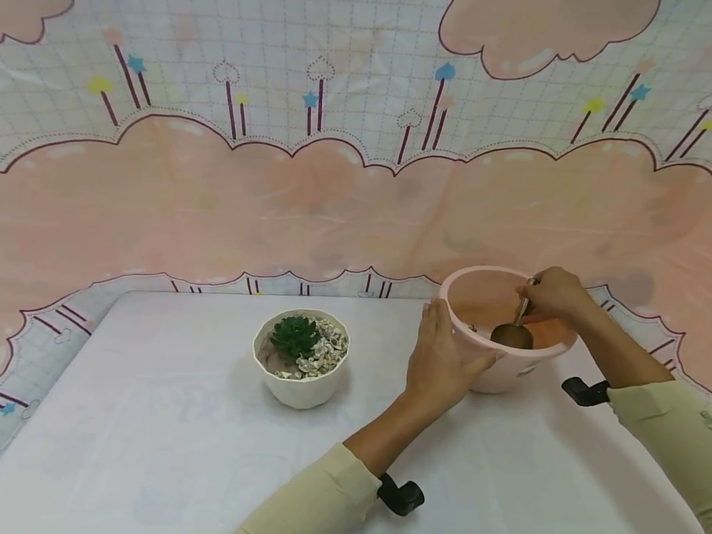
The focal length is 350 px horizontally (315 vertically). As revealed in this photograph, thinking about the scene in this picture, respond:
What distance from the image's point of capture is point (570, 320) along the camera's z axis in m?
0.448

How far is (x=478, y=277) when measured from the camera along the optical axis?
616mm

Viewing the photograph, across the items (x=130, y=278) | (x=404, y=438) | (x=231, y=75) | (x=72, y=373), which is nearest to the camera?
(x=404, y=438)

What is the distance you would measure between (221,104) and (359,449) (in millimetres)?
485

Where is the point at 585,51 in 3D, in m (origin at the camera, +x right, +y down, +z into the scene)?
(0.263, -0.273, 0.415)

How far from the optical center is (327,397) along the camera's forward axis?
54.8 cm

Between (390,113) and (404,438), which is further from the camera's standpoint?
(390,113)

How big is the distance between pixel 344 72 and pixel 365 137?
9.3cm

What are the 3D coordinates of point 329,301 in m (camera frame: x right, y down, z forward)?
(-0.059, 0.087, 0.793)

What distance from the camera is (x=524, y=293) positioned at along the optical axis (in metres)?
0.540

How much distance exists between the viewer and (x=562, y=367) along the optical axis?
630 millimetres

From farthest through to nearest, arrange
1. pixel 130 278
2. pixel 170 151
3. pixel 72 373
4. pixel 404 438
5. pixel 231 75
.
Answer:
1. pixel 130 278
2. pixel 72 373
3. pixel 170 151
4. pixel 231 75
5. pixel 404 438

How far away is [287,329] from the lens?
1.595 ft

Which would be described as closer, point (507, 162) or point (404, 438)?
point (404, 438)

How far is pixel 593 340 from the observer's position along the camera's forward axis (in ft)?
1.393

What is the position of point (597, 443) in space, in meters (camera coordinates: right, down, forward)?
(0.341, 0.275, 0.511)

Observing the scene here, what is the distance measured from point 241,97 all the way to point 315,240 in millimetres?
269

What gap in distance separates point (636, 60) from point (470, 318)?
46.3 cm

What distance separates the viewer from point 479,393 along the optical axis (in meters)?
0.574

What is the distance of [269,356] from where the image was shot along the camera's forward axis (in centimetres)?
50.0

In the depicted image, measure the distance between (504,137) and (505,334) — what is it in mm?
326

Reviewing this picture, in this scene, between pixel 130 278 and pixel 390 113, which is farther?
pixel 130 278

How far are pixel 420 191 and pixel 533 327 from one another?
0.306 m
